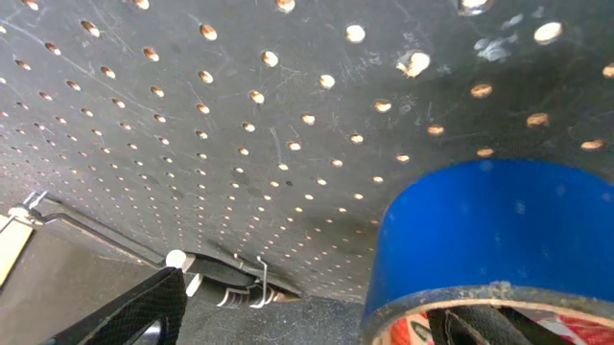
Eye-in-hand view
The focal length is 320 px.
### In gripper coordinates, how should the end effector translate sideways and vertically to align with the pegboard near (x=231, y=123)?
left 3.2cm and up 3.1cm

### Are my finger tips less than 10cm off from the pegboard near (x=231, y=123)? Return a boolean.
true

